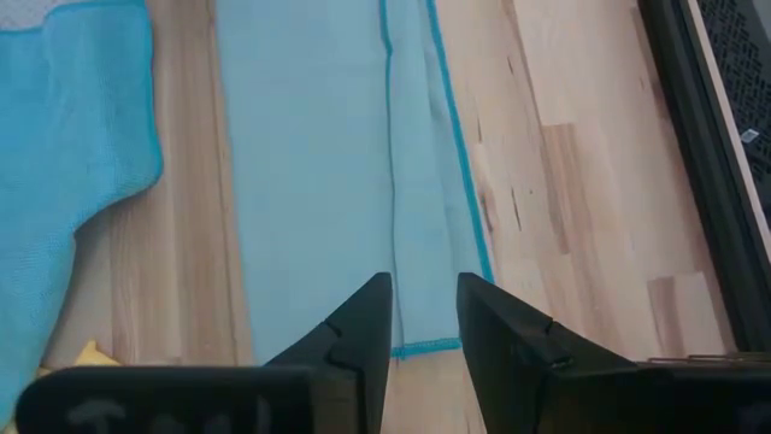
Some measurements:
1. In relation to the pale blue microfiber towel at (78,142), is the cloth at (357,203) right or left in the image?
right
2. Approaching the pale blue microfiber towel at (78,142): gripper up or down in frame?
up
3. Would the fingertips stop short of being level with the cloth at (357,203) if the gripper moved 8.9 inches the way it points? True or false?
false
